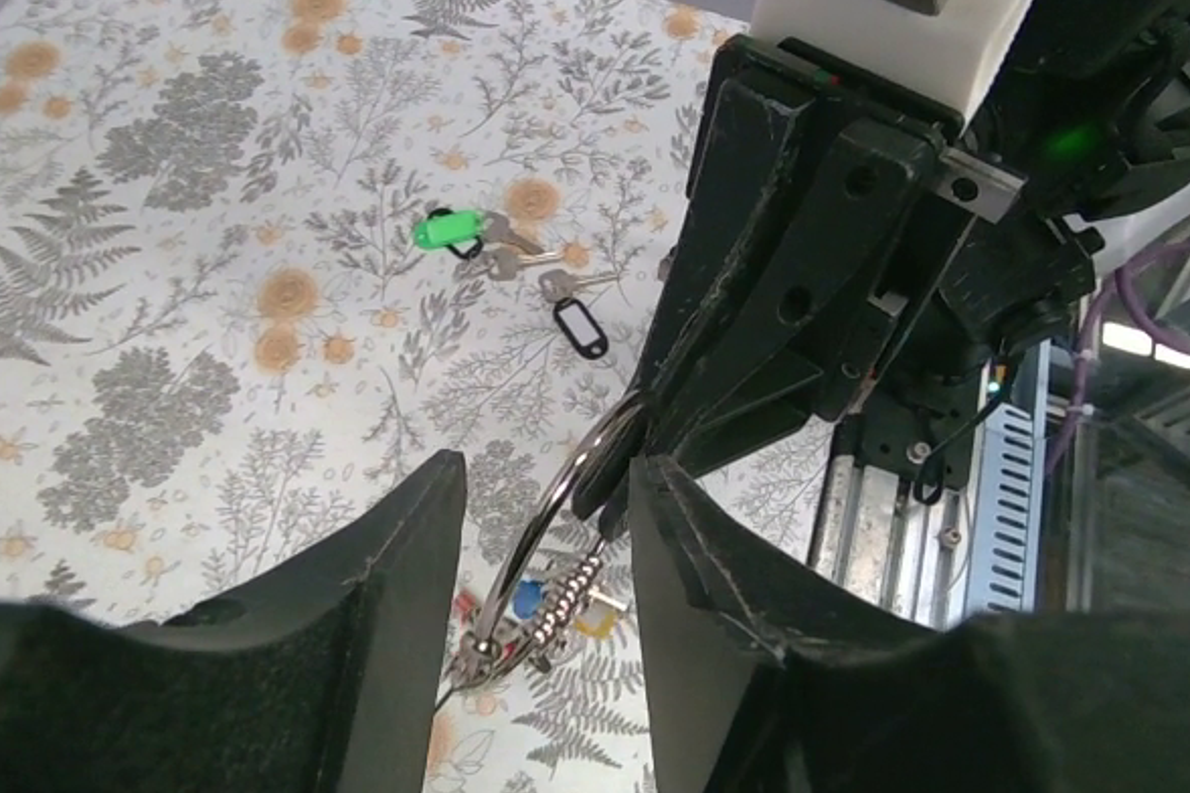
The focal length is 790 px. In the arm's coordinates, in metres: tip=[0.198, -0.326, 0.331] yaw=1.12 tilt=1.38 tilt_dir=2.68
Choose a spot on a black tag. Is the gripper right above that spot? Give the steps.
Black tag: pixel (589, 340)
Spot straight below the gripper: (509, 685)
Gap right in the picture ≈ 0.045 m
Gap up in the picture ≈ 0.212 m
Picture right, in the arm's axes = (cos(yaw), sin(yaw)) = (cos(1.12), sin(1.12)) = (0.436, 0.900)
Picture up, in the arm's axes = (-sin(yaw), cos(yaw)) = (-0.900, 0.436)
Move = gap right × picture right + gap up × picture up = 0.045 × (0.436, 0.900) + 0.212 × (-0.900, 0.436) = (-0.171, 0.133) m
New position = tip + move = (0.198, -0.326) + (-0.171, 0.133) = (0.027, -0.193) m
Length of the move = √((-0.171)² + 0.133²) = 0.217 m
Lined up (within 0.02 m)? 0.217 ≥ 0.02, so no
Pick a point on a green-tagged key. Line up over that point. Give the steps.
Green-tagged key: pixel (460, 227)
Spot straight below the gripper: (509, 685)
Gap right in the picture ≈ -0.044 m
Gap up in the picture ≈ 0.295 m
Picture right, in the arm's axes = (cos(yaw), sin(yaw)) = (cos(1.12), sin(1.12)) = (0.436, 0.900)
Picture up, in the arm's axes = (-sin(yaw), cos(yaw)) = (-0.900, 0.436)
Move = gap right × picture right + gap up × picture up = -0.044 × (0.436, 0.900) + 0.295 × (-0.900, 0.436) = (-0.285, 0.089) m
New position = tip + move = (0.198, -0.326) + (-0.285, 0.089) = (-0.087, -0.237) m
Length of the move = √((-0.285)² + 0.089²) = 0.299 m
Lined up before the move (within 0.02 m)? 0.299 ≥ 0.02, so no
